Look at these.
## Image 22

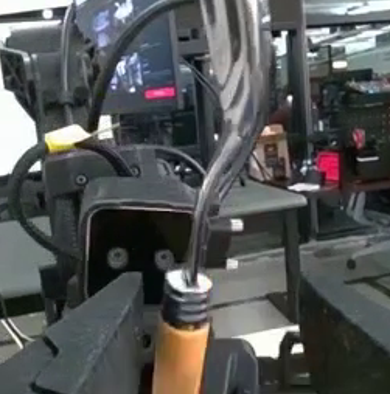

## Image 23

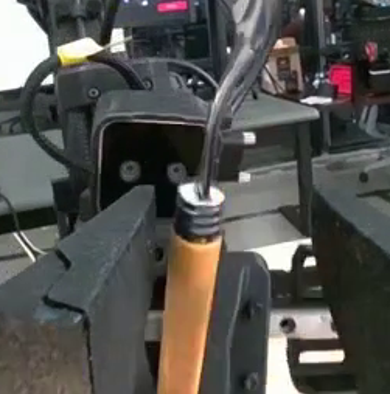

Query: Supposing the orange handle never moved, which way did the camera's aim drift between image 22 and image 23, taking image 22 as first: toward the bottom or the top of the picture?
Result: the bottom
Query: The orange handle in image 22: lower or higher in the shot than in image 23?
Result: lower
